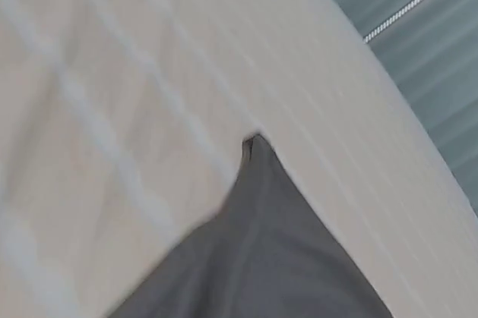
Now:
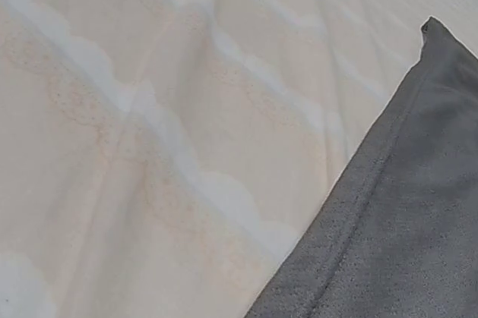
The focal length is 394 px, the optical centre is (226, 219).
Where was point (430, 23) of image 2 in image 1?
[255, 141]
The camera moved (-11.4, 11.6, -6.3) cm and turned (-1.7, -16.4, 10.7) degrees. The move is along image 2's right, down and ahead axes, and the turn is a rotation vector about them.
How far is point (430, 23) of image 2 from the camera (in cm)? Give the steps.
Match in image 1: (255, 141)
Lens distortion: too large to triangulate
Estimated depth: about 35.9 cm
